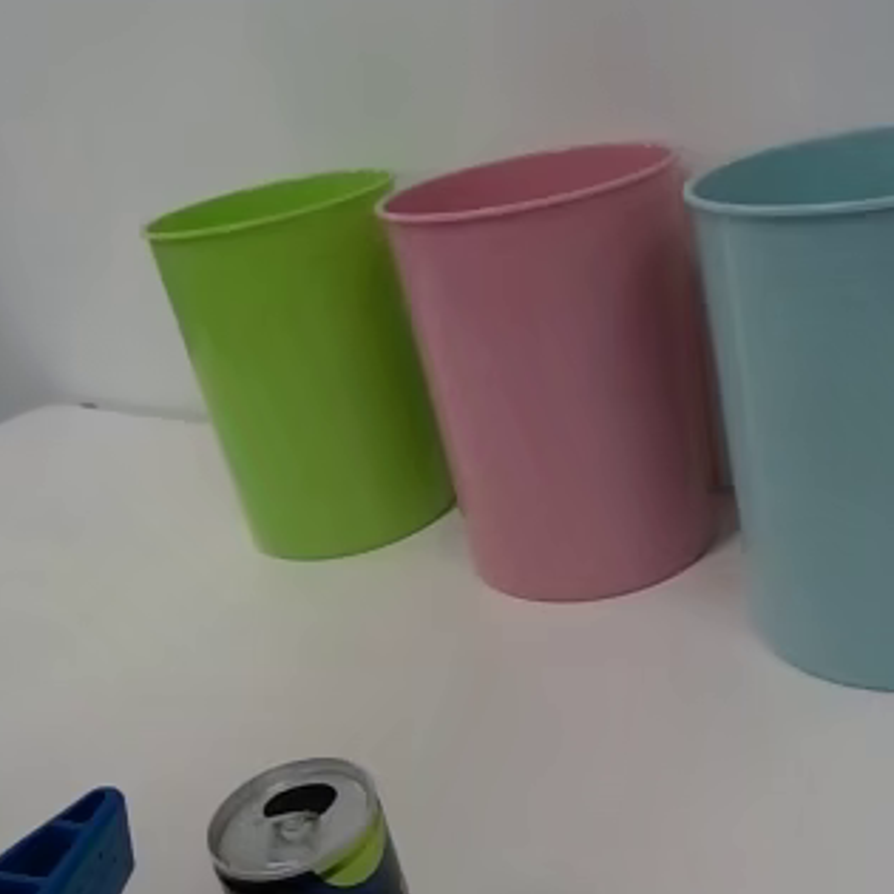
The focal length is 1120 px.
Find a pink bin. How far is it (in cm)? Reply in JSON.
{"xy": [560, 336], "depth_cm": 55.7}
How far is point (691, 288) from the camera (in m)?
0.606
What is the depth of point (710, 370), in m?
0.673
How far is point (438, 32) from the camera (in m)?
0.694
